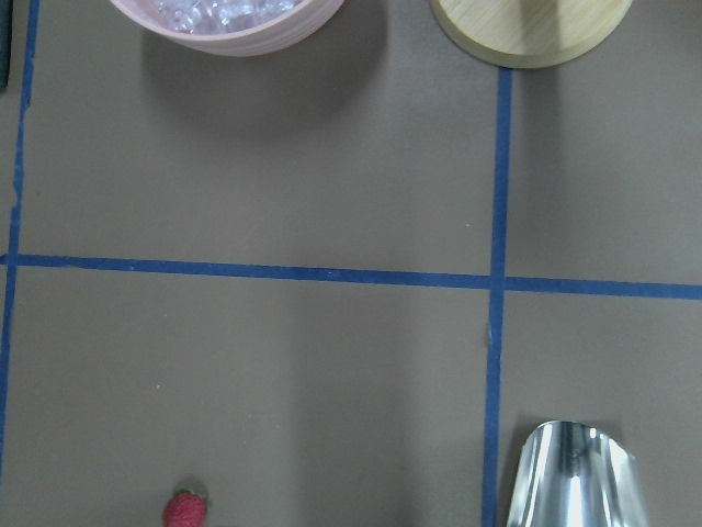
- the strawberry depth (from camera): 14.8 in
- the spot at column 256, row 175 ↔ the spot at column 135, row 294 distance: 5.4 in
